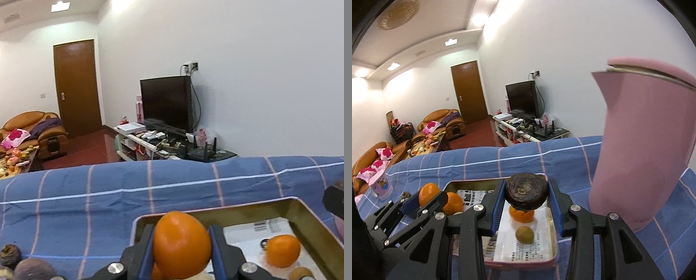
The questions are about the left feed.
Prompt: Work out how far the purple round fruit at (33,277) is from pixel (228,240). Round it.
Response: 22 cm

Prompt: What's the distance to the purple round fruit at (33,277) from the camera position? Round it.
Response: 12 cm

Prompt: Let me know the depth of pixel (229,178). Round it.
Response: 26 cm

Prompt: Give me the range from the camera to the pink-walled tin at (331,237). Round it.
Response: 14 cm

Prompt: So how far away from us is pixel (125,61) in this picture? Round it.
Response: 277 cm

Prompt: So is pixel (228,240) further from the camera than 10 cm, would you say? Reply YES or NO.
Response: YES

Prompt: Depth check: which is nearer the camera, pixel (189,106) or pixel (291,79)?
Response: Pixel (291,79)

